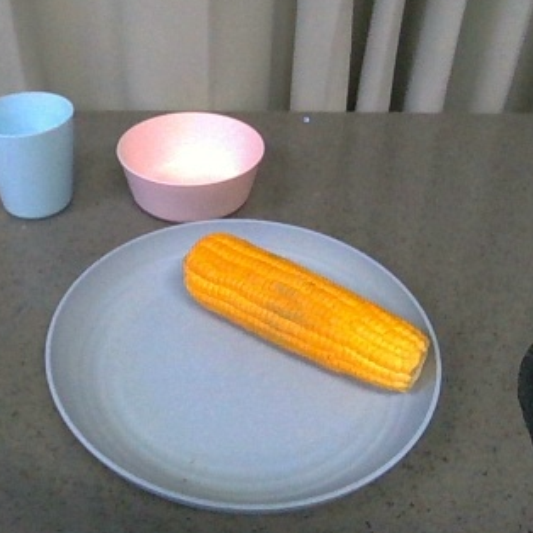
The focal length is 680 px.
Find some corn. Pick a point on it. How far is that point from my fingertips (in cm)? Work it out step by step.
Where the fingertips would meet: pixel (235, 365), depth ≈ 10.0 cm
Corn: pixel (267, 294), depth ≈ 40.0 cm
Forward = object depth − fingertip depth = 40.0 − 10.0 = 30.0 cm
Right of the fingertips ≈ 4.2 cm
Down from the fingertips ≈ 2.5 cm
Total distance = √(forward² + right² + down²) = √(30.0² + 4.2² + 2.5²) = 30.4 cm
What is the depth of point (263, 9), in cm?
67.4
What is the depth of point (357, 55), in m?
0.693
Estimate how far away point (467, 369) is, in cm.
41.0
